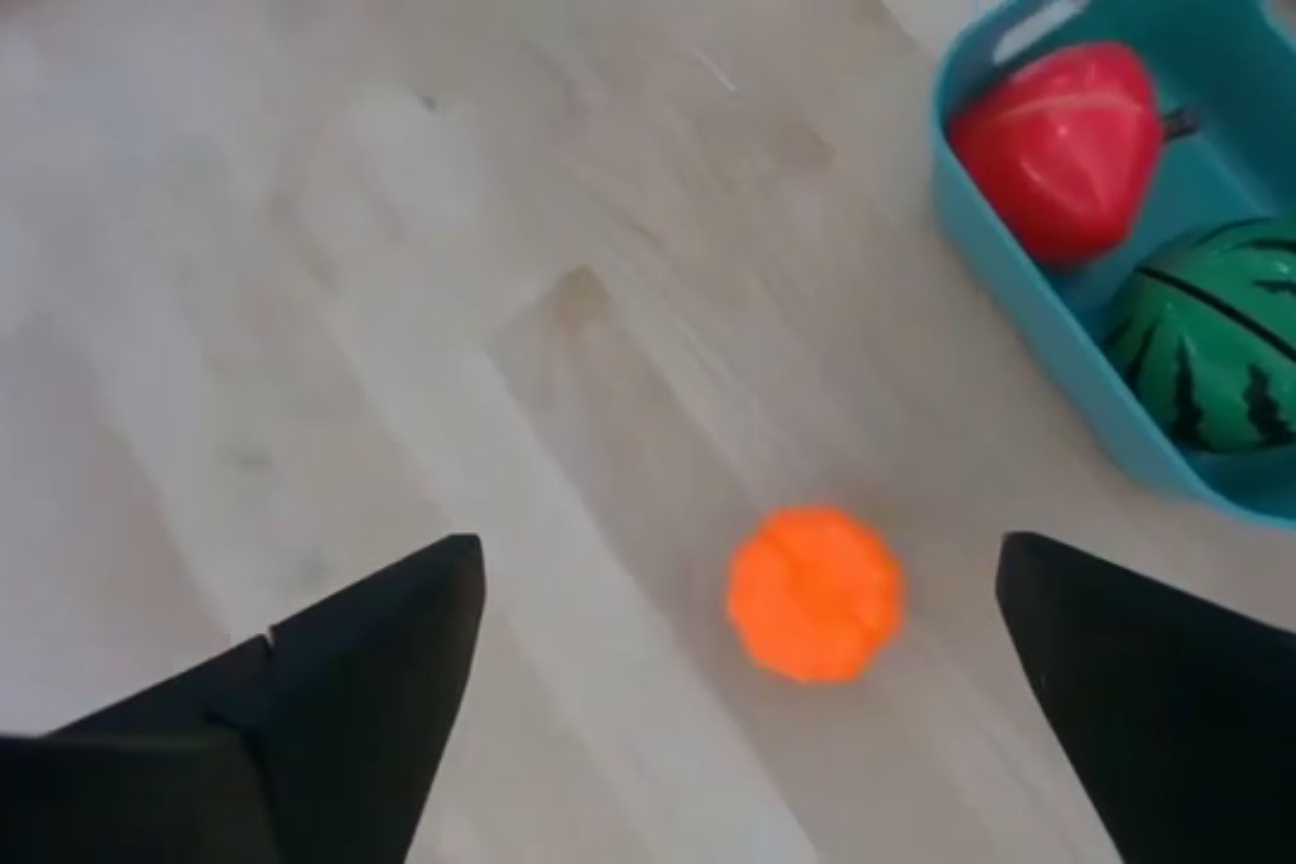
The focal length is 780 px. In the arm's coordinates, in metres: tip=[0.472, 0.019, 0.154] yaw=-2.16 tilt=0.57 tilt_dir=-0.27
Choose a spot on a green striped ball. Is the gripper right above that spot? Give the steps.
Green striped ball: at (1244, 337)
Where the gripper would land: (796, 581)
Gap right in the image ≈ 0.115 m
Gap up in the image ≈ 0.060 m
Image right, in the arm's axes = (cos(yaw), sin(yaw)) = (cos(-2.16), sin(-2.16)) = (-0.556, -0.831)
Image up, in the arm's axes = (-sin(yaw), cos(yaw)) = (0.831, -0.556)
Move = gap right × image right + gap up × image up = 0.115 × (-0.556, -0.831) + 0.060 × (0.831, -0.556) = (-0.014, -0.129) m
Target = tip + move = (0.472, 0.019) + (-0.014, -0.129) = (0.458, -0.110) m
Distance to move = √((-0.014)² + (-0.129)²) = 0.130 m
Lined up (within 0.02 m)? 0.130 ≥ 0.02, so no
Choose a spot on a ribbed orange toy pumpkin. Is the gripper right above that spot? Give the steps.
Ribbed orange toy pumpkin: at (812, 601)
Where the gripper would land: (796, 581)
Gap right in the image ≈ 0.005 m
Gap up in the image ≈ -0.005 m
Image right, in the arm's axes = (cos(yaw), sin(yaw)) = (cos(-2.16), sin(-2.16)) = (-0.556, -0.831)
Image up, in the arm's axes = (-sin(yaw), cos(yaw)) = (0.831, -0.556)
Move = gap right × image right + gap up × image up = 0.005 × (-0.556, -0.831) + (-0.005) × (0.831, -0.556) = (-0.007, -0.001) m
Target = tip + move = (0.472, 0.019) + (-0.007, -0.001) = (0.465, 0.018) m
Distance to move = √((-0.007)² + (-0.001)²) = 0.007 m
Lined up (within 0.02 m)? 0.007 < 0.02, so yes
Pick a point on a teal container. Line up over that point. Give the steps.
Teal container: at (1287, 154)
Where the gripper would land: (796, 581)
Gap right in the image ≈ 0.148 m
Gap up in the image ≈ 0.124 m
Image right, in the arm's axes = (cos(yaw), sin(yaw)) = (cos(-2.16), sin(-2.16)) = (-0.556, -0.831)
Image up, in the arm's axes = (-sin(yaw), cos(yaw)) = (0.831, -0.556)
Move = gap right × image right + gap up × image up = 0.148 × (-0.556, -0.831) + 0.124 × (0.831, -0.556) = (0.021, -0.192) m
Target = tip + move = (0.472, 0.019) + (0.021, -0.192) = (0.493, -0.173) m
Distance to move = √(0.021² + (-0.192)²) = 0.193 m
Lined up before moving (within 0.02 m)? 0.193 ≥ 0.02, so no
